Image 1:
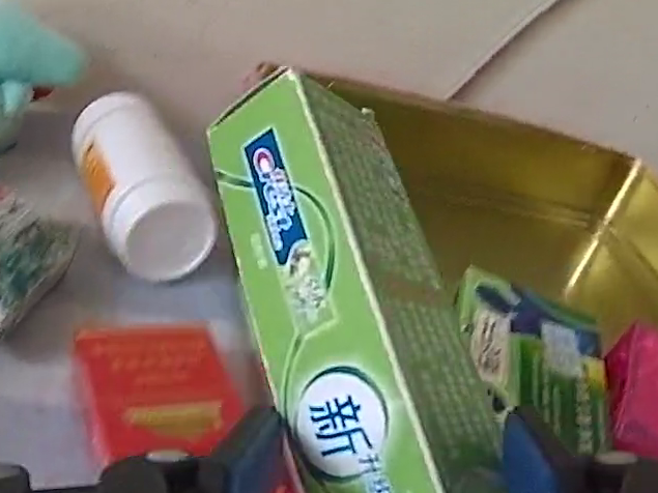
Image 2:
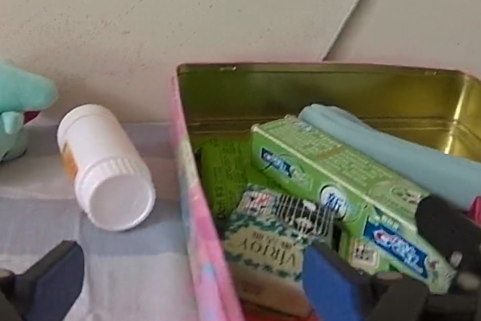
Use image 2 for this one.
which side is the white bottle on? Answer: left
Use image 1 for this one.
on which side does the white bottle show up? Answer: left
